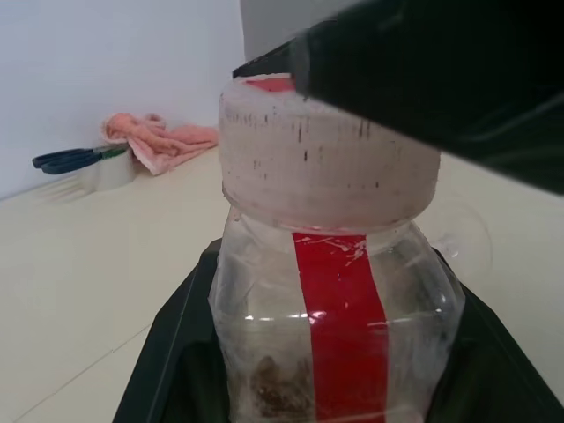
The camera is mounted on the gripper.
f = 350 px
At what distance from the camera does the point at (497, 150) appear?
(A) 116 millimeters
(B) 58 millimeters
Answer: B
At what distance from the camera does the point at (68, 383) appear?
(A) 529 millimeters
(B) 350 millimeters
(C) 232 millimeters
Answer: C
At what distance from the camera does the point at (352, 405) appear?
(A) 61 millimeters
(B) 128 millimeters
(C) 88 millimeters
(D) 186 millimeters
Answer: A
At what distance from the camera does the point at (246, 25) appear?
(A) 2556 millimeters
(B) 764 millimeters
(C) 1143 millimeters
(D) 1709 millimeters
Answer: B
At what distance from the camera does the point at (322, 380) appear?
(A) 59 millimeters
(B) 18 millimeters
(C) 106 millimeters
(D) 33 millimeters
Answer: A
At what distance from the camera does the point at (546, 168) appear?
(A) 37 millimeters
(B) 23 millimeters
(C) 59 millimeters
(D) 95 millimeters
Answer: C
